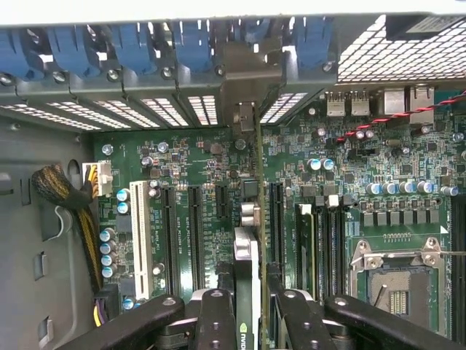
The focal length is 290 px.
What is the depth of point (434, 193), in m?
0.224
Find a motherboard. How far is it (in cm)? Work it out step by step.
Location: (358, 209)
Edge pixels: (110, 195), (451, 221)
Size in pixels = √((451 - 110)² + (221 - 195)²) = 342 px
Real size ≈ 26.7 cm
Depth = focal length × real size / size in pixels = 290 × 26.7 / 342 = 22.6 cm
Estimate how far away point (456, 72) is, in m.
0.171
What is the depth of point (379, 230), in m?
0.223
